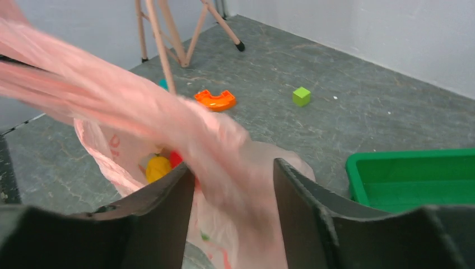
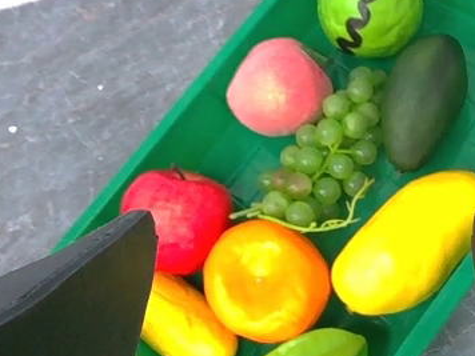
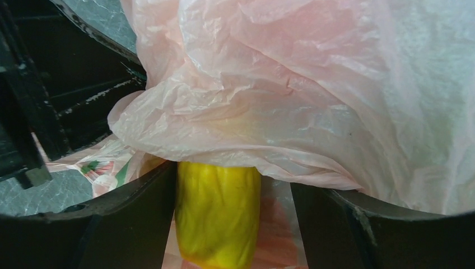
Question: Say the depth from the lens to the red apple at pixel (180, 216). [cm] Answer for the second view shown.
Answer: ~39.3 cm.

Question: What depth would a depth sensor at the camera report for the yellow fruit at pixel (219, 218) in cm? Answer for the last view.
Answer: ~11.0 cm.

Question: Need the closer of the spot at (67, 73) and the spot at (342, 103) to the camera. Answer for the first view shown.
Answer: The spot at (67, 73).

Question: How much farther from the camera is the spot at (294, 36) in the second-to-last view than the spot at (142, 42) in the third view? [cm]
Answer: 34.9 cm.

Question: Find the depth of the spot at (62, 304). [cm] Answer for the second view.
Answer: ~10.0 cm.

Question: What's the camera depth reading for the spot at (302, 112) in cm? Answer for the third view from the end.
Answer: ~46.3 cm.

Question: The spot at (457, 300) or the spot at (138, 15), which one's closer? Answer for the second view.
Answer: The spot at (457, 300).

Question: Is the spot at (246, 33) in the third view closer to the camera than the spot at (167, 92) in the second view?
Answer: Yes.

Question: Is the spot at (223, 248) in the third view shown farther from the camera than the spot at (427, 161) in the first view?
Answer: No.

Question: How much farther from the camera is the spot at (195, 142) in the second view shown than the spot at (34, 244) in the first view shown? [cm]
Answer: 42.3 cm.

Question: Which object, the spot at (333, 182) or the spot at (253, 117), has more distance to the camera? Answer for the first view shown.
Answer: The spot at (253, 117).

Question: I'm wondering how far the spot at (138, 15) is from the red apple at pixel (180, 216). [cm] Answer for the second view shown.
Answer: ~26.0 cm.

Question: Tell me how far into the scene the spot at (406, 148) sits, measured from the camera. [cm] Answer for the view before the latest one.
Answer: ~37.2 cm.

